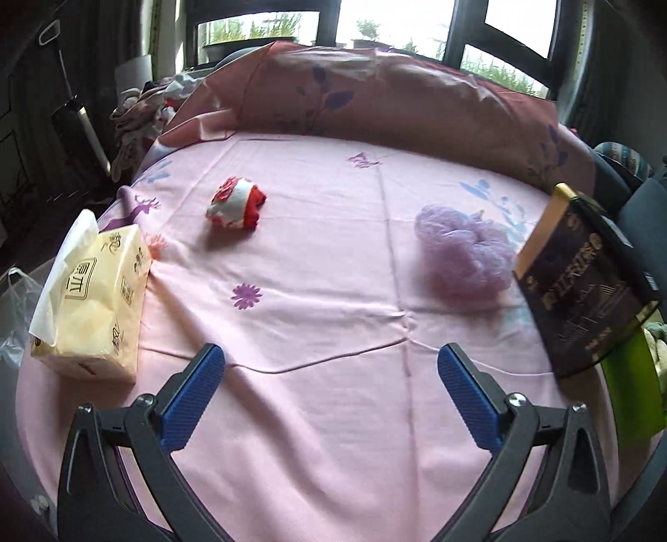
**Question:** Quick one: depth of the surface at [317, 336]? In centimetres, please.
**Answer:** I'd say 18.0 cm.

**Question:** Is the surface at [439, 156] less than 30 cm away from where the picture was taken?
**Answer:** nope

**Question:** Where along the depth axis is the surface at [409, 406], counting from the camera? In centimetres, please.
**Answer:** Looks like 14.7 cm.

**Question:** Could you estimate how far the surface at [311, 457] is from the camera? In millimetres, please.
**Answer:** Maybe 120 mm.

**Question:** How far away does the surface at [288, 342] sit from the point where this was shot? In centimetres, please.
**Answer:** Looks like 17.4 cm.

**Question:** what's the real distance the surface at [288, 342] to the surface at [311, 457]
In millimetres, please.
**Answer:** Estimated: 82 mm.

